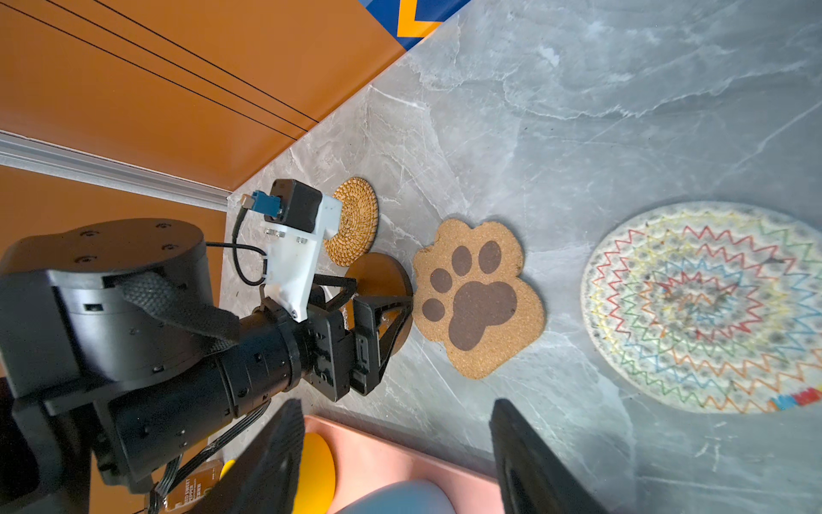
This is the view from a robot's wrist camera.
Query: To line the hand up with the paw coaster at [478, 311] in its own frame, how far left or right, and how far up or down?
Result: 65 millimetres right, 61 millimetres down
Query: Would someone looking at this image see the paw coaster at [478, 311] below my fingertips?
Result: no
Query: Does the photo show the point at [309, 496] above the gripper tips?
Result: no
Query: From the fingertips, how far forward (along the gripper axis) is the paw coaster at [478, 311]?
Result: 127 millimetres
